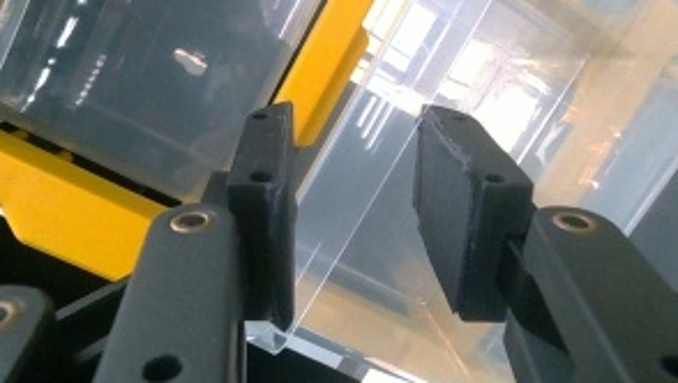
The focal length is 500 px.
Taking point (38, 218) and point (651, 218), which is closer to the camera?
point (38, 218)

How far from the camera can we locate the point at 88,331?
71 mm

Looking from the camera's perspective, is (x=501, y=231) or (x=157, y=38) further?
(x=157, y=38)

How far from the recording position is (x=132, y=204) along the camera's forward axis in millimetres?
150

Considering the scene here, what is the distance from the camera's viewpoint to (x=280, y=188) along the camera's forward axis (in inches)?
3.31

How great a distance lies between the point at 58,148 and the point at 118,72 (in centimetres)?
3.1

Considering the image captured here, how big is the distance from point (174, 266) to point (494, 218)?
5.3cm

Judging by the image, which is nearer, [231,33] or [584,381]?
[584,381]

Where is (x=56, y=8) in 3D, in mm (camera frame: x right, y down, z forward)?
(-81, -53, 141)

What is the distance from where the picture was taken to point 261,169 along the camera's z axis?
8.8 centimetres

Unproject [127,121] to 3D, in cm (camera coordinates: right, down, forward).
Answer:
(-6.6, -2.2, 15.4)

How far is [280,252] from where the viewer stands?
3.41 inches

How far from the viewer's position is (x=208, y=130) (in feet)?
0.520

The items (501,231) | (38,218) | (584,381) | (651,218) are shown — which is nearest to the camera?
(584,381)

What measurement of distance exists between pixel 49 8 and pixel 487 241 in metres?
0.134

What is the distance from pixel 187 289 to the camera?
6.4cm

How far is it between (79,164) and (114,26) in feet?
0.145

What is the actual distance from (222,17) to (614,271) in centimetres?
12.8

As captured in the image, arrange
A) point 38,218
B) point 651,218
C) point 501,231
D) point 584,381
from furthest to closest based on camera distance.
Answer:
point 651,218, point 38,218, point 501,231, point 584,381

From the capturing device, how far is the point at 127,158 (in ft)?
0.516

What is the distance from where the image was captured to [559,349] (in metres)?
0.079

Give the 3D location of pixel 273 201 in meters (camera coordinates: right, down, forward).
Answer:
(-0.011, 0.002, 0.083)

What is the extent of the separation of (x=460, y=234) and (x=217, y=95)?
96mm
